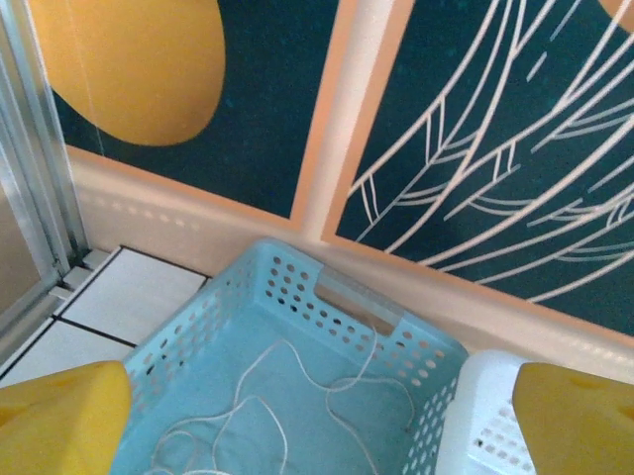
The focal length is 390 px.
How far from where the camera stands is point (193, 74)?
0.280 metres

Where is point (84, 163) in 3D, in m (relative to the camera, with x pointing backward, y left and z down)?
(-0.363, 0.215, -0.071)

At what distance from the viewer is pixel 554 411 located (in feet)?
0.264

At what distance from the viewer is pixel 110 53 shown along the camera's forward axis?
0.938ft

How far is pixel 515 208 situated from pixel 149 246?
1.148 ft

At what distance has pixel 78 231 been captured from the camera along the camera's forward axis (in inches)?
16.47

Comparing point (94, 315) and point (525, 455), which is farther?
point (94, 315)

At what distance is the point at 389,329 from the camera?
0.343m

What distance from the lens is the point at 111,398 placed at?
0.087 metres

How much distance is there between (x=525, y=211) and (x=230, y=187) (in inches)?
9.17

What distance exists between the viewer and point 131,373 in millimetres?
256

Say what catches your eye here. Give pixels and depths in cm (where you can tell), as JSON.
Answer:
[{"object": "blue basket", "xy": [297, 288], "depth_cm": 36.7}, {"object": "white cable", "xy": [283, 438]}]

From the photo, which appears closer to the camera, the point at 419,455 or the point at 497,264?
the point at 419,455

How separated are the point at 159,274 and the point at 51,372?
0.128 metres

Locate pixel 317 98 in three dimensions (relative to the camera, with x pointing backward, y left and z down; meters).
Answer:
(-0.268, -0.002, -0.097)

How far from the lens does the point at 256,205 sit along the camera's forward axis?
34.3 cm

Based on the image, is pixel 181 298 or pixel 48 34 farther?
pixel 181 298

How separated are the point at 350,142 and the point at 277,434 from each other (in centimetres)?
23.8
